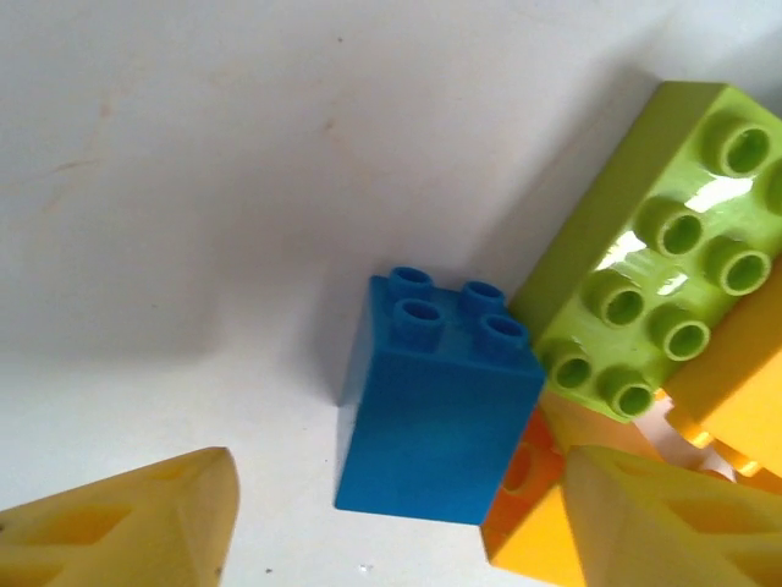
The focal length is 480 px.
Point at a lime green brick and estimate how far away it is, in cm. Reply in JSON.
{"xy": [672, 235], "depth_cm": 8.8}
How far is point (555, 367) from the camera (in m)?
0.10
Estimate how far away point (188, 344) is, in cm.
11.3
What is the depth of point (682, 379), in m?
0.10
